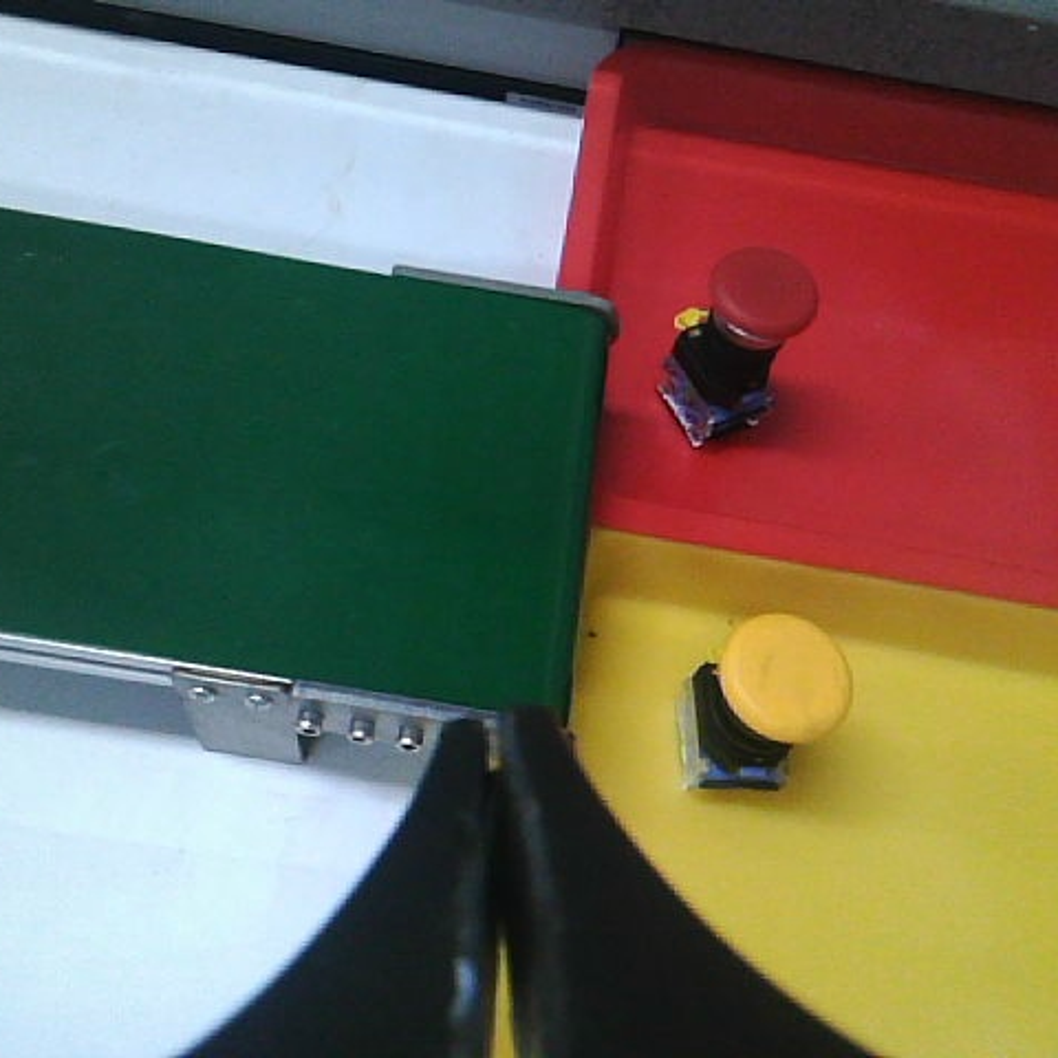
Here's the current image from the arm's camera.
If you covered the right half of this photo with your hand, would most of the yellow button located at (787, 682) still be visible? No.
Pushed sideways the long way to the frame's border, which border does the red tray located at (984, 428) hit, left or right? Left.
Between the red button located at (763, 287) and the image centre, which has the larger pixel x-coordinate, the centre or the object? The object.
